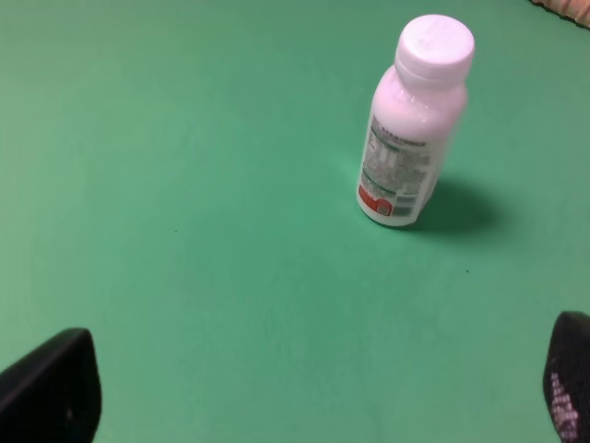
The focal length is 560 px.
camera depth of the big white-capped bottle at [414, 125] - 30 cm.
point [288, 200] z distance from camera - 40 cm.
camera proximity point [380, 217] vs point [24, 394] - Point [24, 394].
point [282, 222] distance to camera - 39 cm.
